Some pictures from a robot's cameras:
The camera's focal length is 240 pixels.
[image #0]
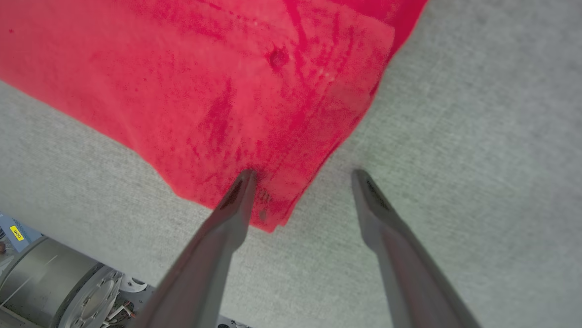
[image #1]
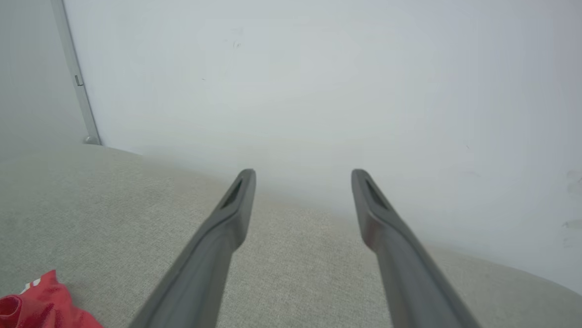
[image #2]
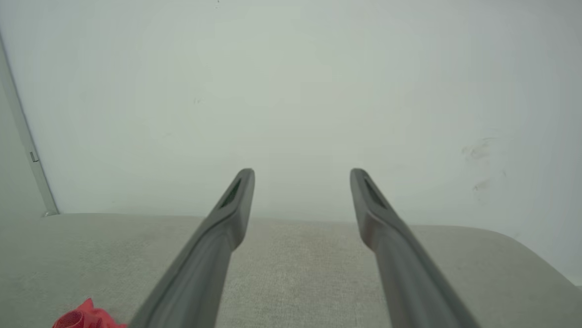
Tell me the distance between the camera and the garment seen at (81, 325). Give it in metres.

About 0.228 metres.

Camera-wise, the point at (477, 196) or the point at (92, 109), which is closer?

The point at (477, 196) is nearer.

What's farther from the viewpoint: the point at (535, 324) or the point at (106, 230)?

The point at (106, 230), I'd say.

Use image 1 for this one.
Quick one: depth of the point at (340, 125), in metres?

The point at (340, 125) sits about 0.537 metres away.

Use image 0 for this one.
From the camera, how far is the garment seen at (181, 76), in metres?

Looks like 0.094 metres.

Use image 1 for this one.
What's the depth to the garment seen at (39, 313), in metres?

Maybe 0.201 metres.

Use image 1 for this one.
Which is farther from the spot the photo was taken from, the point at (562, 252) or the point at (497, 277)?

The point at (562, 252) is further.

